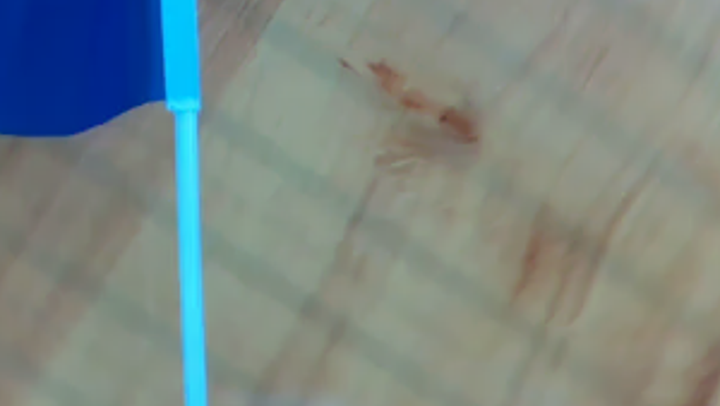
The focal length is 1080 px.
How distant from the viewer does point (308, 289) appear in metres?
0.422

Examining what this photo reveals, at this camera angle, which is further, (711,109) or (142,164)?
(711,109)

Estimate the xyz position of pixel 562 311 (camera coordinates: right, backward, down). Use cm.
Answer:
(8.0, -44.6, 4.4)

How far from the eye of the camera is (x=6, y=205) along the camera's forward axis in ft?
1.288

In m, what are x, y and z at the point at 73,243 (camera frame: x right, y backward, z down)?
(-0.108, -0.399, 0.015)

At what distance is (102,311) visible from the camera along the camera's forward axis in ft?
1.324

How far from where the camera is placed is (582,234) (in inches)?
17.54

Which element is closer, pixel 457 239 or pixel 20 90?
pixel 20 90

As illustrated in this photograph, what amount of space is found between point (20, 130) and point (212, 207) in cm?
7.7

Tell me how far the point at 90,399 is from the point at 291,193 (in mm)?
112

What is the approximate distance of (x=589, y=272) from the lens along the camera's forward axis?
1.468 feet

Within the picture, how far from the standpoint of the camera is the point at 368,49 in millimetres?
420

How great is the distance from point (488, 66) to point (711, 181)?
103mm

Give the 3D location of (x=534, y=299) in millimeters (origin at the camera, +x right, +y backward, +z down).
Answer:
(69, -443, 38)

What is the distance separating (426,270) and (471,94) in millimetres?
69

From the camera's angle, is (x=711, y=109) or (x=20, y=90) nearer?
(x=20, y=90)

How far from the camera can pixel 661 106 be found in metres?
0.449

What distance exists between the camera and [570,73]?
439 millimetres

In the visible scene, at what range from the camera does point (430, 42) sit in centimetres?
42.6

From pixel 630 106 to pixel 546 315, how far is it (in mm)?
87

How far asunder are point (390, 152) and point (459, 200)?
34 millimetres
